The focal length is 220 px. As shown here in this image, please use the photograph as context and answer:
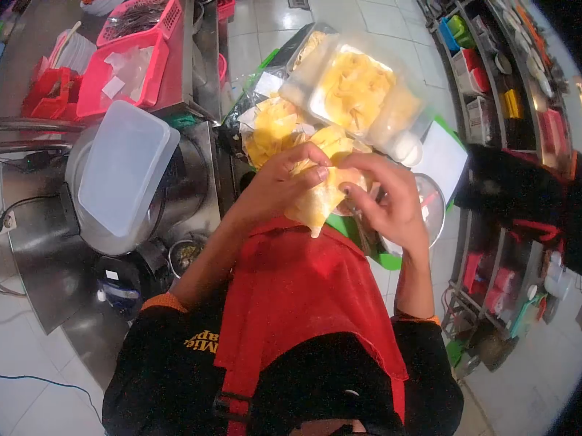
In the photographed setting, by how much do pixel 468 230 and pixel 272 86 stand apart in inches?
69.81

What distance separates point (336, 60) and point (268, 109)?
21.3 centimetres

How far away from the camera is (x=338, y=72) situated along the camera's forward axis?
437mm

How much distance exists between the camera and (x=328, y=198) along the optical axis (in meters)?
0.279

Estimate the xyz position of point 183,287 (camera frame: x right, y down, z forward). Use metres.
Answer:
(-0.169, 0.110, 0.313)

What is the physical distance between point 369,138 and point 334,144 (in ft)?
0.842

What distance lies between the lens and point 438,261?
171.2 cm

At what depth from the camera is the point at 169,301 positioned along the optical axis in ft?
0.985

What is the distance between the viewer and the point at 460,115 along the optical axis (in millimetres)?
1247

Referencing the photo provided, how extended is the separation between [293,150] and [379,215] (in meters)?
0.129

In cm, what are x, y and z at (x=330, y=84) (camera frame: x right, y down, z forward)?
(9.9, -31.2, 44.8)

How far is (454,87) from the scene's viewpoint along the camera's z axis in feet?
4.019

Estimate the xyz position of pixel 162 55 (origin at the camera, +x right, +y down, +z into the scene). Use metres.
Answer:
(-0.332, -0.448, 0.407)

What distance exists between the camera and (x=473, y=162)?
3.989ft

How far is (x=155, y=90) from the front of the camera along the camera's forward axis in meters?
0.443

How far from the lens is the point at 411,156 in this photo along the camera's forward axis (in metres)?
0.529
